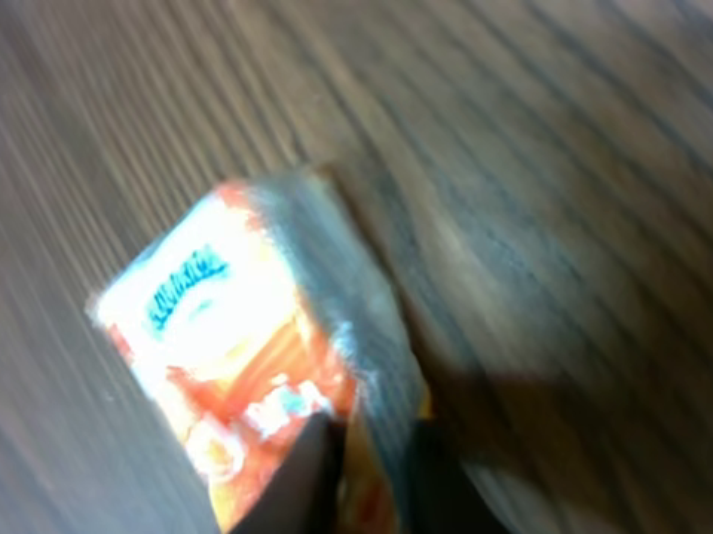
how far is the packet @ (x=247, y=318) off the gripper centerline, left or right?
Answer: Left: 25mm
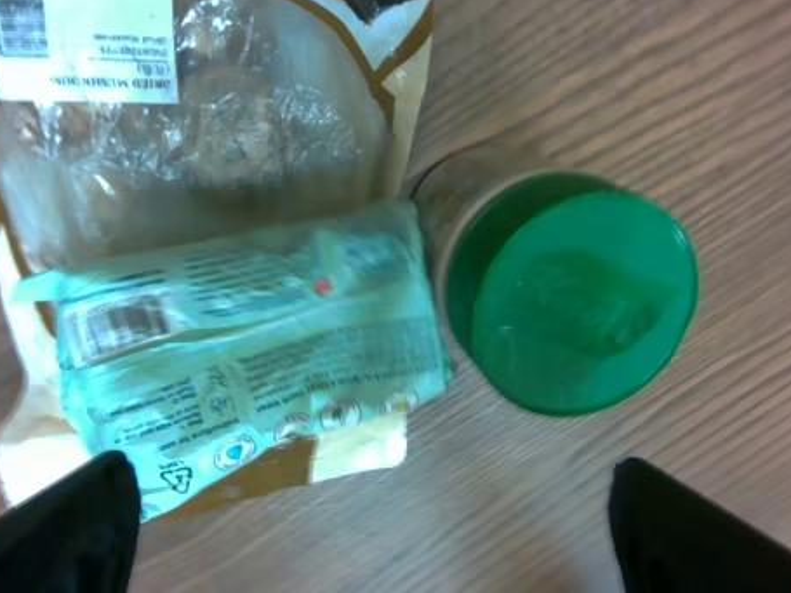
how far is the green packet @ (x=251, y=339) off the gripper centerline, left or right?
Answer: Left: 40mm
